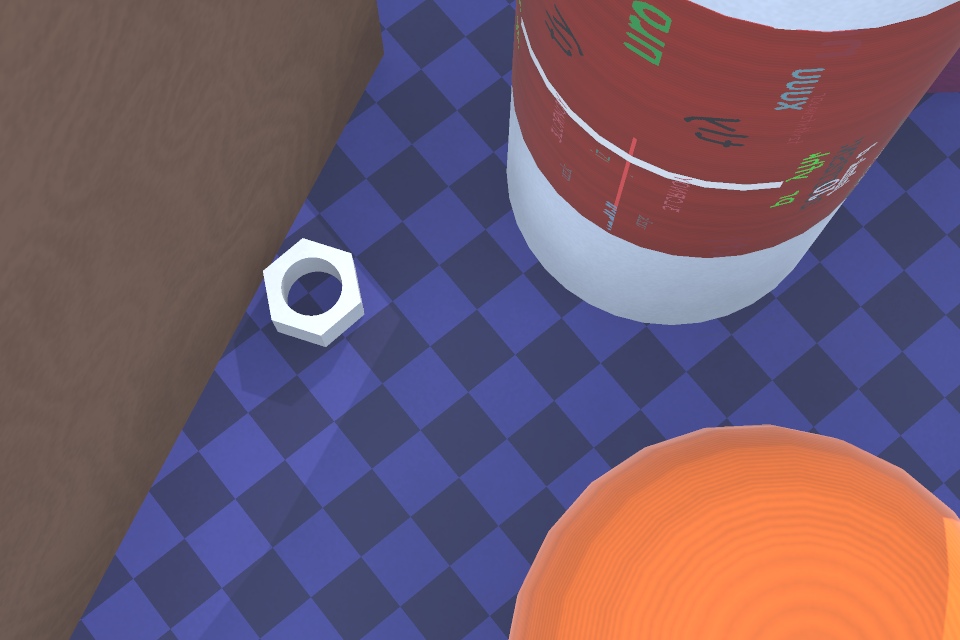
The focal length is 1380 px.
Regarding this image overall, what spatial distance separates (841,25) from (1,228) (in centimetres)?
9.1

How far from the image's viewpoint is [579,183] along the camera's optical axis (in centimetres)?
20.5

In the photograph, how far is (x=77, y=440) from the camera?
7.82 inches

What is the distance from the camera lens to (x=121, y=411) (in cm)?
21.1

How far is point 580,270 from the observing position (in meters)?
0.239

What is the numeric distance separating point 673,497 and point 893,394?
8.1cm

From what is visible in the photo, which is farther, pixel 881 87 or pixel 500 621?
pixel 500 621

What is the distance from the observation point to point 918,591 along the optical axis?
175mm

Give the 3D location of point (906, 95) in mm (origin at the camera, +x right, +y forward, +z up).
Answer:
(52, 168, 27)

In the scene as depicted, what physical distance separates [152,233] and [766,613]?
0.097 meters

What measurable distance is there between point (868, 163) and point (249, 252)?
0.105m

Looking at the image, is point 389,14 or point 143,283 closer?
point 143,283

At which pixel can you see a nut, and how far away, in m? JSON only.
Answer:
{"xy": [299, 266], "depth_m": 0.249}

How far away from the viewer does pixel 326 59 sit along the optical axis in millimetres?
233

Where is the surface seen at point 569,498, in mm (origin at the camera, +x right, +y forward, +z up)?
(16, 243, -32)

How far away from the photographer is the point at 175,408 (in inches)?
9.33

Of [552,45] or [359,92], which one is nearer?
[552,45]

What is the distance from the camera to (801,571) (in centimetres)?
17.4
